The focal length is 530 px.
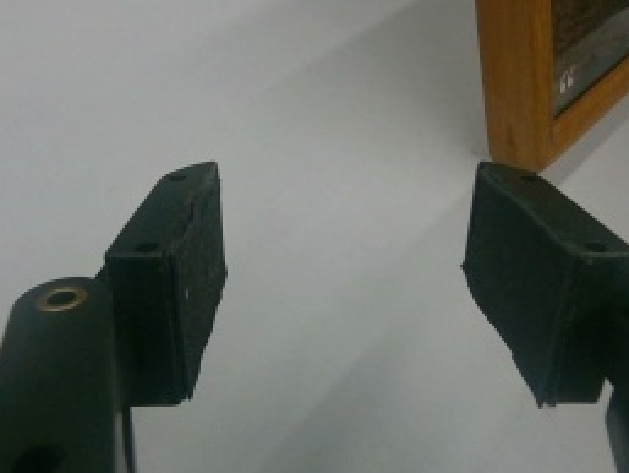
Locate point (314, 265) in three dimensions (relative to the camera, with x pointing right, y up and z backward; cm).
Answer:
(0.0, -0.9, -17.1)

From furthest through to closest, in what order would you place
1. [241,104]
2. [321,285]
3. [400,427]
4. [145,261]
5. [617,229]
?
1. [241,104]
2. [617,229]
3. [321,285]
4. [400,427]
5. [145,261]

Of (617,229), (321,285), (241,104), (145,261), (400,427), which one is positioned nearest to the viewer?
(145,261)

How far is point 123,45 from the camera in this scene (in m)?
0.241

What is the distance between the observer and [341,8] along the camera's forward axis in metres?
0.273

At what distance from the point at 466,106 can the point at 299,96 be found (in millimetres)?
72

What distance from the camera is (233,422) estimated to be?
138mm

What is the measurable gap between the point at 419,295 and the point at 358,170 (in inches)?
2.24

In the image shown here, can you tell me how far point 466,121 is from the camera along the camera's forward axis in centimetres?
22.2

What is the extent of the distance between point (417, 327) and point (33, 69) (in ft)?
0.632

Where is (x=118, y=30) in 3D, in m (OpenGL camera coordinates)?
(-0.092, 0.097, -0.248)

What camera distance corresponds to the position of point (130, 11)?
0.260 m

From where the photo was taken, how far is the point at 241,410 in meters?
0.140

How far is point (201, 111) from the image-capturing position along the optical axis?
0.215 m

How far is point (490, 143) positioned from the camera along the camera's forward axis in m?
0.197

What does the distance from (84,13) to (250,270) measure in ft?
0.571

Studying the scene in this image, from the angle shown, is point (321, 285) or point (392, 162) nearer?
point (321, 285)

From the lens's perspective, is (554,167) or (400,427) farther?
(554,167)

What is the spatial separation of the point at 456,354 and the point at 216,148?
11.4cm

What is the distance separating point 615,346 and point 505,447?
0.073 meters

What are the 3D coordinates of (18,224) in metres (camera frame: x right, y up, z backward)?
(-0.097, 0.004, -0.174)

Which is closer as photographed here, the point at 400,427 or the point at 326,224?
the point at 400,427

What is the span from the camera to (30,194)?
0.182m
